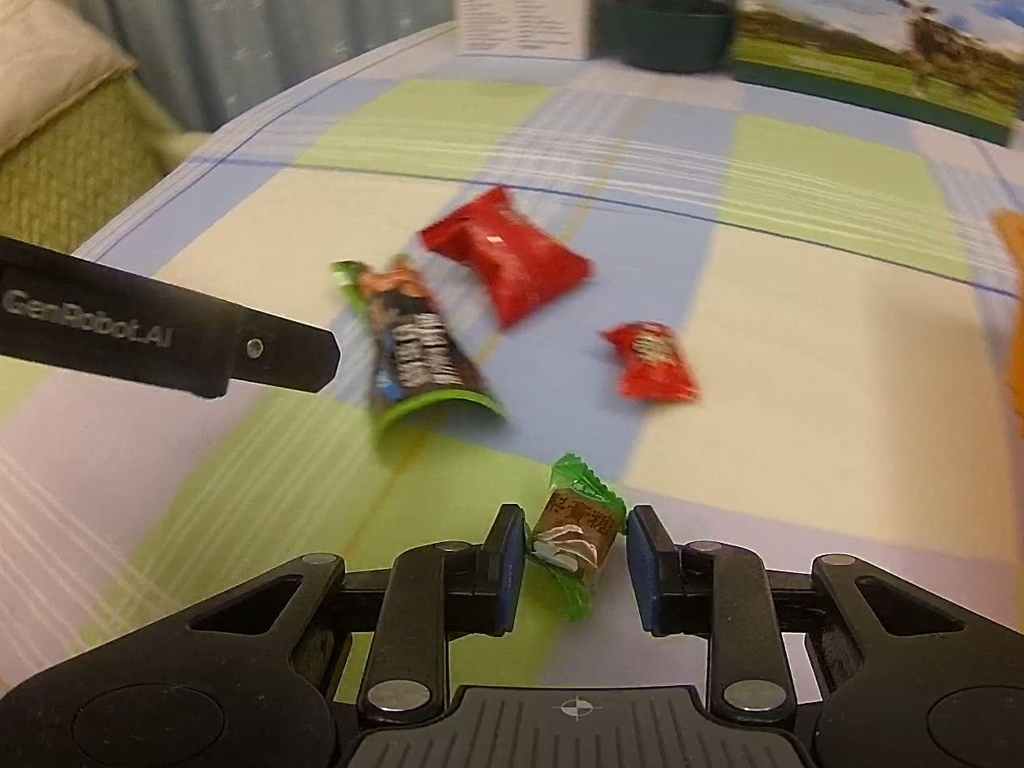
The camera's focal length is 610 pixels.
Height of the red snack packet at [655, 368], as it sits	1.8 cm
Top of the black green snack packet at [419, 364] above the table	2.3 cm
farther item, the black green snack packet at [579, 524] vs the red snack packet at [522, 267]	the red snack packet
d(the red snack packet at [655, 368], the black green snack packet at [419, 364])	8.2 cm
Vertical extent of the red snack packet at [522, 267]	2.9 cm
